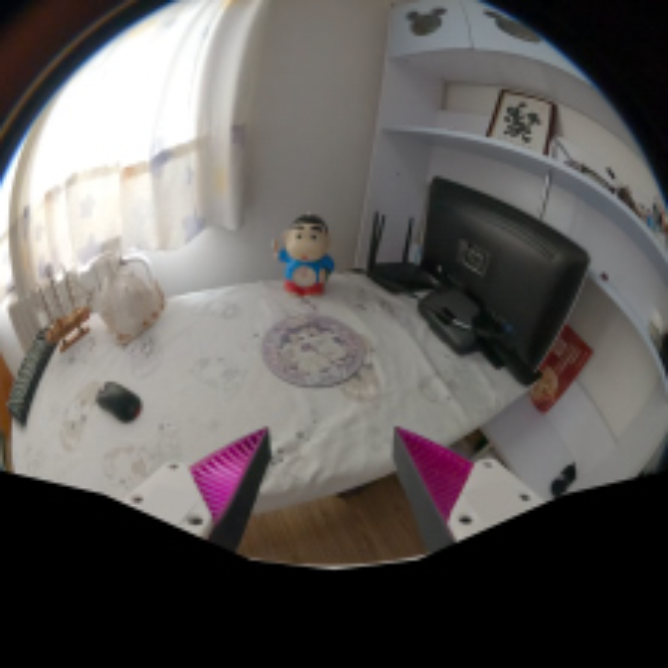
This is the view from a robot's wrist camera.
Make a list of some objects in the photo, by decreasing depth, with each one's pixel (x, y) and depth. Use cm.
- cartoon boy figurine: [305, 243], 60.7 cm
- round patterned placemat: [299, 350], 55.8 cm
- clear glass pitcher: [129, 305], 46.2 cm
- black computer monitor: [523, 275], 44.5 cm

